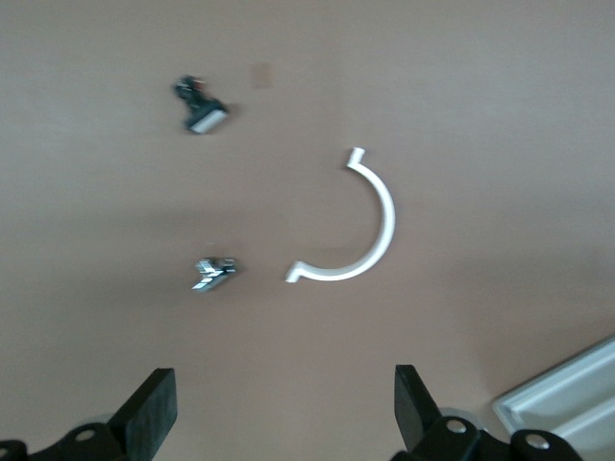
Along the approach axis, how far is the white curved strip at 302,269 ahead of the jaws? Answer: roughly 13.1 in
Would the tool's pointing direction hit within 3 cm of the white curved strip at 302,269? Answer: yes
